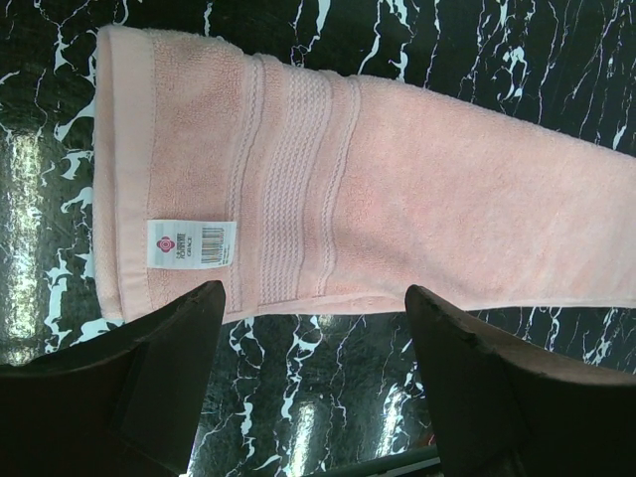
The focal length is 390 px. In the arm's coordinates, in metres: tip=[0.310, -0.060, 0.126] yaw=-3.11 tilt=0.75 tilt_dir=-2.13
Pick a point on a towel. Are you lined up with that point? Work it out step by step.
Towel: at (365, 188)
Spot straight below the gripper: (238, 233)
Offset right in the image: about 0.088 m
Offset up in the image: about 0.023 m
Image right, in the arm's axes = (cos(yaw), sin(yaw)) = (cos(-3.11), sin(-3.11)) = (-1.000, -0.032)
Image up, in the arm's axes = (-sin(yaw), cos(yaw)) = (0.032, -1.000)
Move = offset right * image right + offset up * image up = 0.088 * (-1.000, -0.032) + 0.023 * (0.032, -1.000) = (-0.087, -0.026) m
New position = tip + move = (0.310, -0.060) + (-0.087, -0.026) = (0.223, -0.086) m
Length of the move = sqrt((-0.087)^2 + (-0.026)^2) = 0.091 m
Lined up (within 0.02 m)? 0.091 >= 0.02, so no
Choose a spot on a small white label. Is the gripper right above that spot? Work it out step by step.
Small white label: at (180, 243)
Spot straight below the gripper: (238, 233)
Offset right in the image: about -0.034 m
Offset up in the image: about -0.003 m
Image right, in the arm's axes = (cos(yaw), sin(yaw)) = (cos(-3.11), sin(-3.11)) = (-1.000, -0.032)
Image up, in the arm's axes = (-sin(yaw), cos(yaw)) = (0.032, -1.000)
Move = offset right * image right + offset up * image up = -0.034 * (-1.000, -0.032) + (-0.003) * (0.032, -1.000) = (0.034, 0.004) m
New position = tip + move = (0.310, -0.060) + (0.034, 0.004) = (0.344, -0.056) m
Length of the move = sqrt(0.034^2 + 0.004^2) = 0.034 m
Lined up (within 0.02 m)? 0.034 >= 0.02, so no
